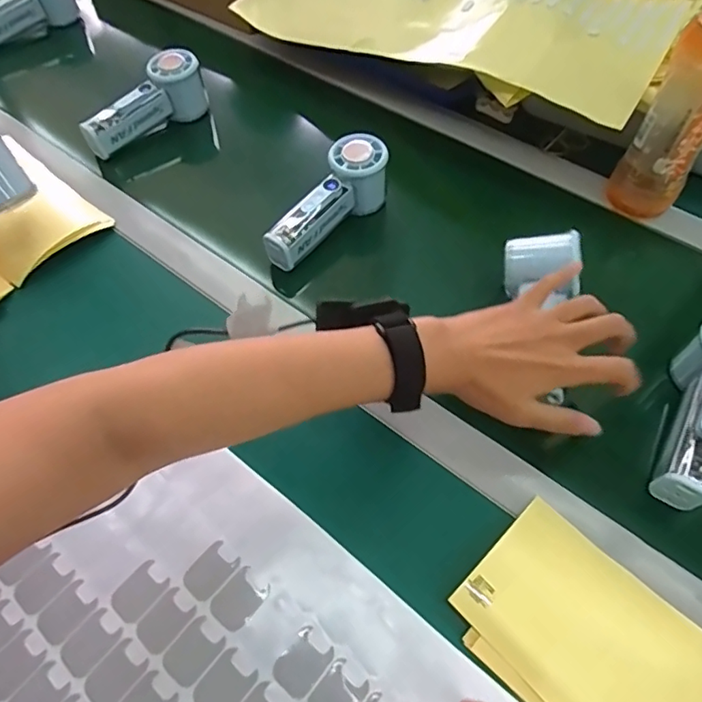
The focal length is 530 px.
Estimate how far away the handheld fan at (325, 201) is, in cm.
52.7
